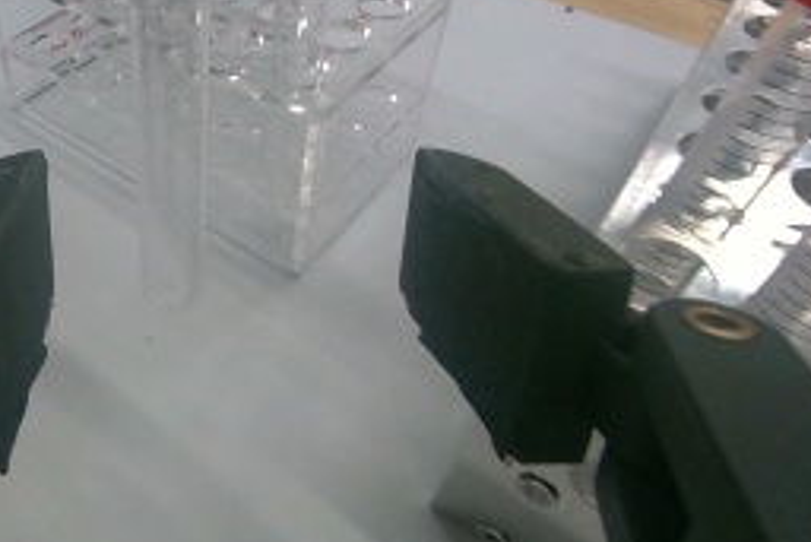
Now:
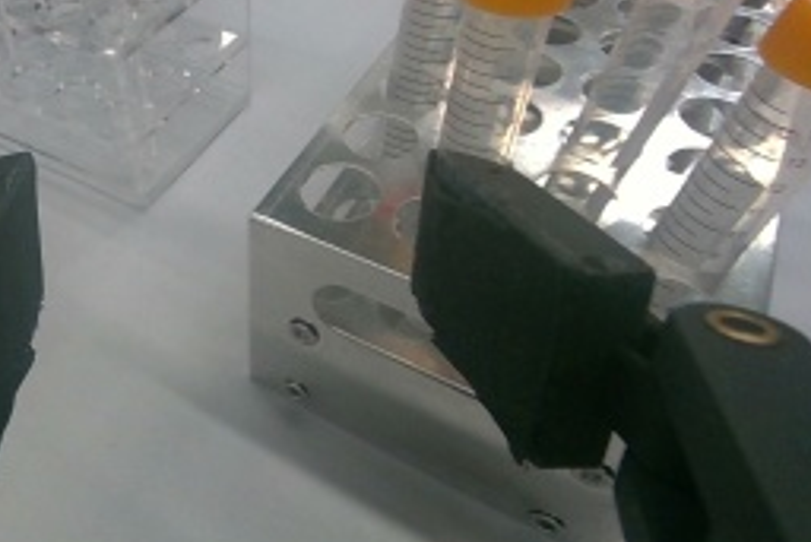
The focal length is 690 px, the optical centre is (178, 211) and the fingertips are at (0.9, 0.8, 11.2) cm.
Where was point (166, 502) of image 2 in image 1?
out of view
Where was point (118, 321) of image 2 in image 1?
[271, 412]
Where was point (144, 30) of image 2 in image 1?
[343, 86]
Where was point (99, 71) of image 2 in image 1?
[270, 120]
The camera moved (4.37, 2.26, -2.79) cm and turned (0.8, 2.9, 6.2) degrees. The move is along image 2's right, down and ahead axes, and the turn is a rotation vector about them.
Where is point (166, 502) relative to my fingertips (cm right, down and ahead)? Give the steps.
In image 1: out of view, so can't triangulate
Depth by eye ≈ 18.8 cm
Right of the camera = (x - centre x) * depth / focal length = (166 - 178) * 18.8 / 690 = -0.3 cm
Down from the camera = (y - centre y) * depth / focal length = (502 - 211) * 18.8 / 690 = 7.9 cm
Offset = (right, down, depth) - fingertips = (-0.3, 7.9, 18.8) - (0.9, 0.8, 11.2) = (-1.2, 7.1, 7.6) cm
Between the fingers? no
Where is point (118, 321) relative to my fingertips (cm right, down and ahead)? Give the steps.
In image 1: (271, 412)
Lens distortion: small
Corrected for the turn = (271, 412) rotated by (-0.8, -2.9, -6.2) degrees = (258, 412)
Shift in x = 258 - 118 = 140 px
Pixels from centre = 258 - 178 = 80 px
Depth = (focal length * move right - pixels from centre * move ahead) / shift = (690 * 4.37 - 80 * (-2.79)) / 140 = (3015.3 - (-223.2)) / 140 = 3238.5 / 140 = 23.1 cm
Right of the camera = (x - centre x) * depth / focal length = (118 - 178) * 23.1 / 690 = -2.0 cm
Down from the camera = (y - centre y) * depth / focal length = (321 - 211) * 23.1 / 690 = 3.7 cm
Offset = (right, down, depth) - fingertips = (-2.0, 3.7, 23.1) - (0.9, 0.8, 11.2) = (-2.9, 2.9, 11.9) cm
Between the fingers? no
